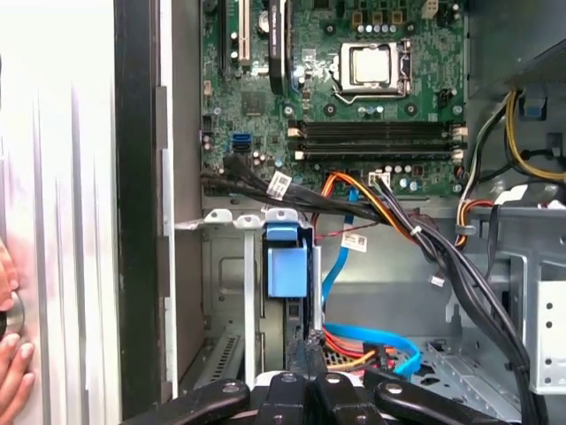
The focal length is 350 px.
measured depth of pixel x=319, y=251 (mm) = 200
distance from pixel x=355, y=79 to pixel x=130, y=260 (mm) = 252
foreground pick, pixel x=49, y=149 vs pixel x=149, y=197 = pixel x=149, y=197
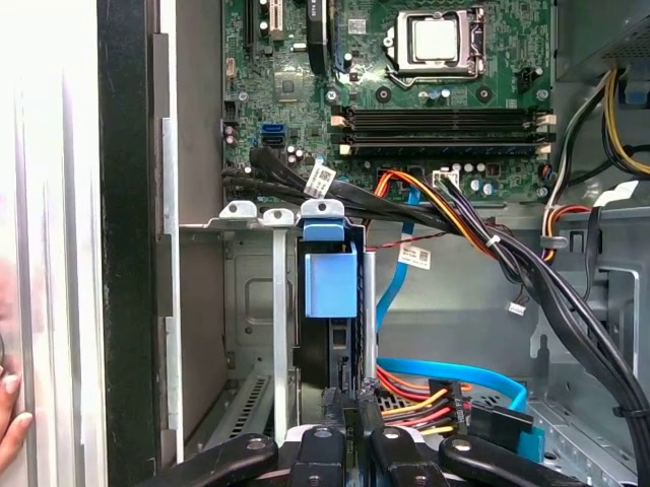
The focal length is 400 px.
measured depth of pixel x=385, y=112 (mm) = 292
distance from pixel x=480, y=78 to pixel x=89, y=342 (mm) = 371
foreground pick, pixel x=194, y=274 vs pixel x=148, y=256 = pixel x=148, y=256
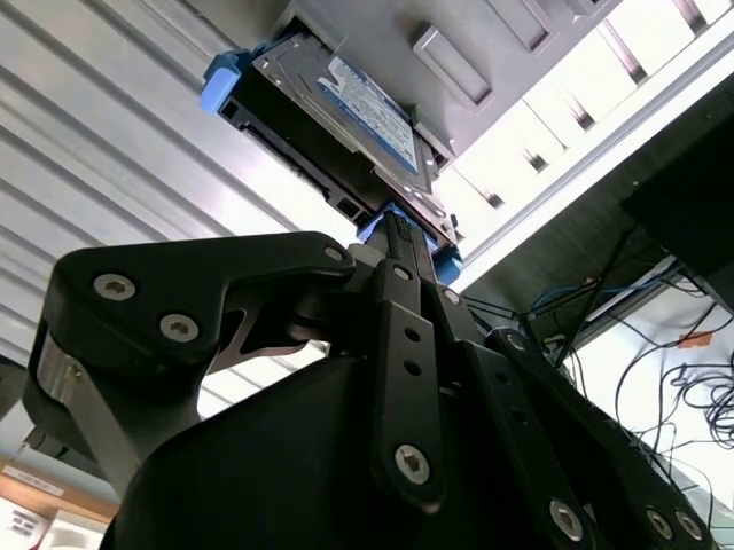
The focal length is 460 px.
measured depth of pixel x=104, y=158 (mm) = 324
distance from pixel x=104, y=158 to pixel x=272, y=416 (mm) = 324
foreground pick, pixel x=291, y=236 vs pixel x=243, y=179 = pixel x=291, y=236
